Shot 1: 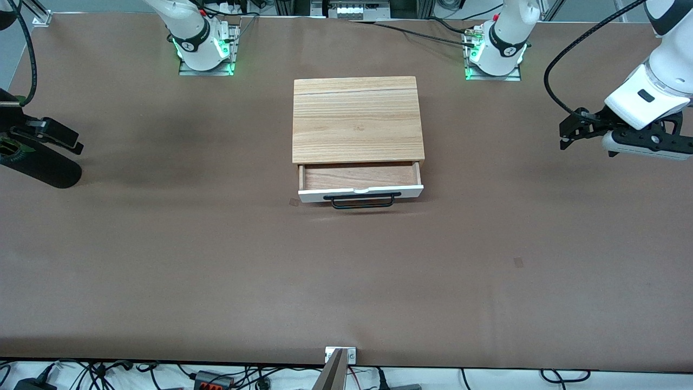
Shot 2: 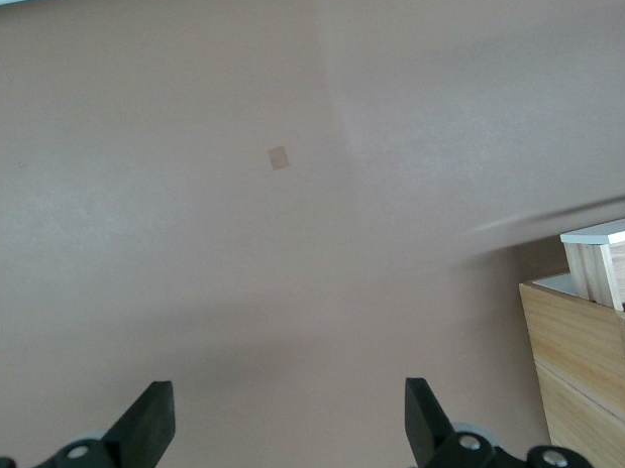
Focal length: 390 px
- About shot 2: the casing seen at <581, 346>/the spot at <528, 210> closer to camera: casing seen at <581, 346>
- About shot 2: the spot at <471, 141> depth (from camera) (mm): 542
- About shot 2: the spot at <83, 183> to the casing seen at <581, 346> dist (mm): 676
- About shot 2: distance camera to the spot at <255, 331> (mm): 566
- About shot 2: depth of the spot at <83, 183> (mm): 567
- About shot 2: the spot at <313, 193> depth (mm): 554
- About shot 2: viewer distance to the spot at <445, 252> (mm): 550
